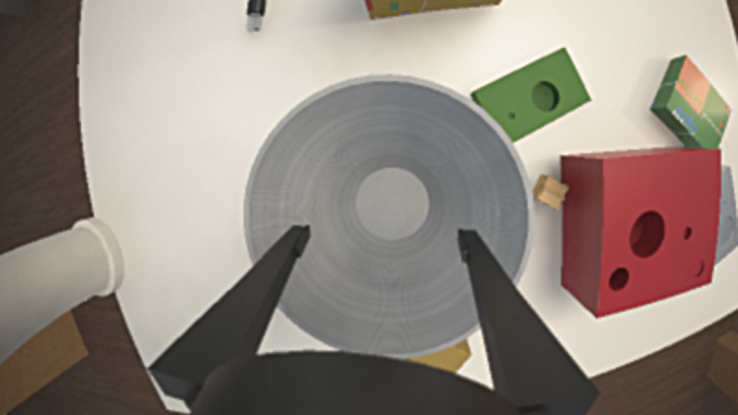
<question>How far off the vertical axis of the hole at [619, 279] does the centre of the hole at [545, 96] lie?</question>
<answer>0.141 m.</answer>
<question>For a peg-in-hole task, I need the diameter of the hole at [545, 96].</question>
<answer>0.025 m.</answer>
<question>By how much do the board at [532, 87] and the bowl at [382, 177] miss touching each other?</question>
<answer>0.047 m.</answer>
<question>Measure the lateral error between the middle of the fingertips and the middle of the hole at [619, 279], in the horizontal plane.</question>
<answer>0.174 m.</answer>
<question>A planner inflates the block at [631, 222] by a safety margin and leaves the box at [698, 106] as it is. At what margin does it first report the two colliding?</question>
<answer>0.013 m.</answer>
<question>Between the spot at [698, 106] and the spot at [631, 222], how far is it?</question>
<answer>0.158 m.</answer>
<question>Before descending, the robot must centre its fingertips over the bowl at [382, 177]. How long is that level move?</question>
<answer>0.005 m.</answer>
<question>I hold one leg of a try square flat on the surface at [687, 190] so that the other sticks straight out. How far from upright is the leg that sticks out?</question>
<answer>0 deg.</answer>
